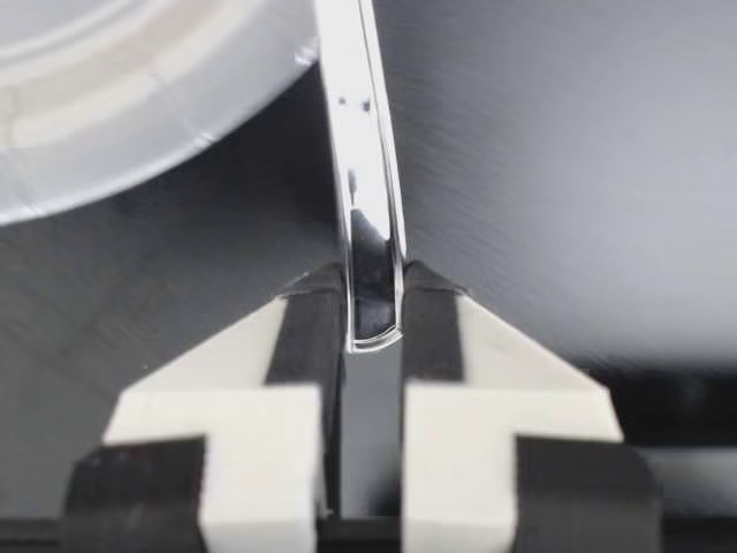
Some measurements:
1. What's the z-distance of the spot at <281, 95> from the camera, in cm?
15.9
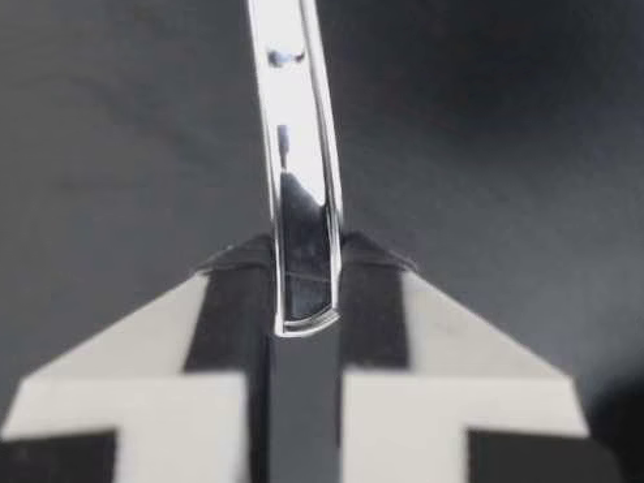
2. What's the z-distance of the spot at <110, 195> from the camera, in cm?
22.9
